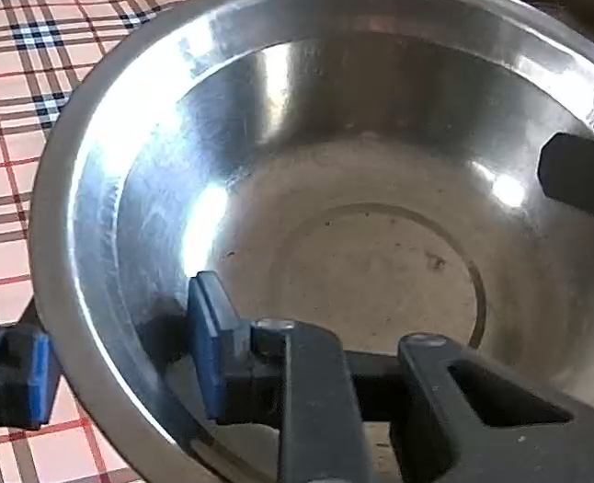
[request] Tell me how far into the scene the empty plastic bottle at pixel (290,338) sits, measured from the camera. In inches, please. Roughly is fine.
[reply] not visible
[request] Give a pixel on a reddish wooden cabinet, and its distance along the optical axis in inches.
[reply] not in this picture
[request] Tell me how far into the scene the point at (566,318) sits, measured from the camera. In inches, please. Roughly is fine.
[reply] 7 inches
